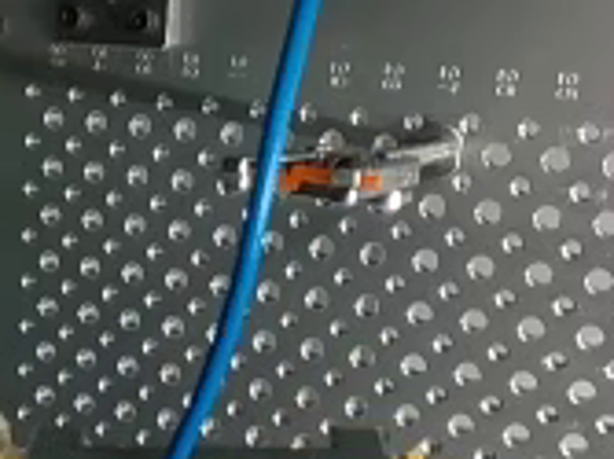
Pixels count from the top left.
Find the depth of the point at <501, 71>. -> 40.3 centimeters
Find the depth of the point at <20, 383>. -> 47.7 centimeters
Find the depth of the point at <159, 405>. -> 45.7 centimeters
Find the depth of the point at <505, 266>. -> 40.9 centimeters
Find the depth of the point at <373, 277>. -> 42.3 centimeters
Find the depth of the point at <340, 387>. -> 43.2 centimeters
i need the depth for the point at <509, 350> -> 41.3 centimeters
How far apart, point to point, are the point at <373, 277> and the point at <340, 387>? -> 4.6 centimeters
